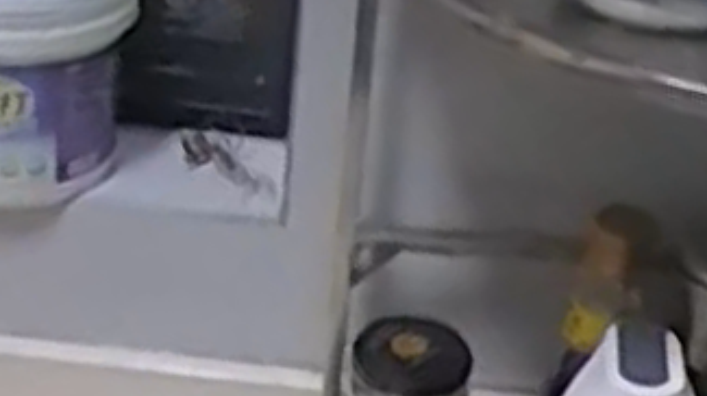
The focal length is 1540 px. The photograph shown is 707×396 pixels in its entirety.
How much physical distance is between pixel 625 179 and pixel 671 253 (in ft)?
0.14

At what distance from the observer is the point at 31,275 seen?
2.761 ft

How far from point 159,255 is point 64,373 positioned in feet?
0.28

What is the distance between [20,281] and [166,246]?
0.08m

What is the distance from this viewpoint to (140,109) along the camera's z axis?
910 millimetres

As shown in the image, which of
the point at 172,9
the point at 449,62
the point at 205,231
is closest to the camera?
the point at 449,62

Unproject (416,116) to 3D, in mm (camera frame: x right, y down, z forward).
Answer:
(31, -40, 753)

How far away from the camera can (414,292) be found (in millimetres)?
805

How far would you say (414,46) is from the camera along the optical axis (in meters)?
0.73

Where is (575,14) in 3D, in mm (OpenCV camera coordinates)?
(82, -68, 571)

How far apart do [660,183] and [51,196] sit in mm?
311

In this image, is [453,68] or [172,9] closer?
[453,68]

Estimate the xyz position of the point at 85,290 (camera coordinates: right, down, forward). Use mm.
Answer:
(-147, 51, 852)

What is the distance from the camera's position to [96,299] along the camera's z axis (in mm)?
854

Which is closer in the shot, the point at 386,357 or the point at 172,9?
the point at 386,357

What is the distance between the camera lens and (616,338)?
2.053ft

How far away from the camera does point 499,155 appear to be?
751 mm

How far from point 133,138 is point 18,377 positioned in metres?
0.15

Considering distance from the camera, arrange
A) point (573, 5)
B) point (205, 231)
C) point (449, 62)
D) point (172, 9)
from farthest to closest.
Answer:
point (172, 9) → point (205, 231) → point (449, 62) → point (573, 5)

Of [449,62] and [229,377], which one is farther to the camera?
[229,377]

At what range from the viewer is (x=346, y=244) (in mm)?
804

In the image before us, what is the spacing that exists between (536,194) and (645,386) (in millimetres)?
181

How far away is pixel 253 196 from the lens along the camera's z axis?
2.761ft
